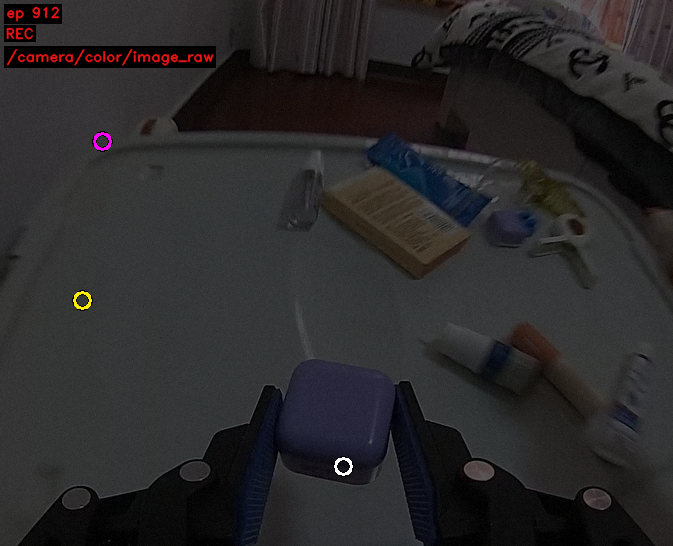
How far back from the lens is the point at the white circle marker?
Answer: 9.4 cm
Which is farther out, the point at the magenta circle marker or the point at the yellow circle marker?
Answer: the point at the magenta circle marker
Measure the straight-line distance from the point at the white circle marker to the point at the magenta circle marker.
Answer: 83.5 cm
